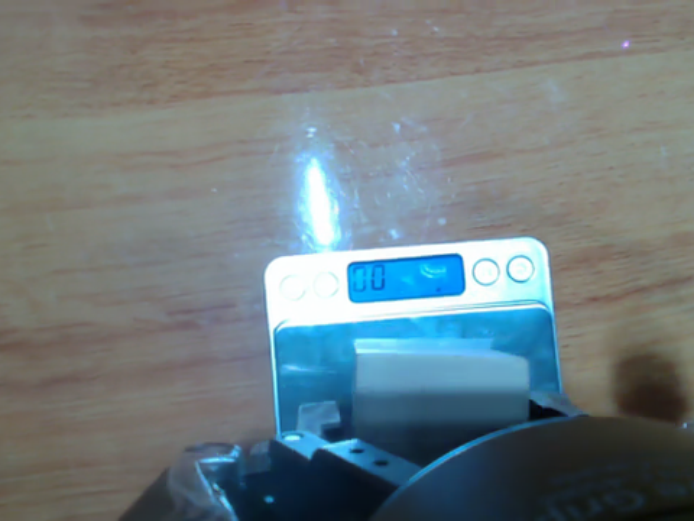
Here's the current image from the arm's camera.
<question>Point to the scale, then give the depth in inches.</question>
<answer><411, 322>, 10.0 inches</answer>
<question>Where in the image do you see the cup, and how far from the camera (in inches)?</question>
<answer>I don't see any cup in this image.</answer>
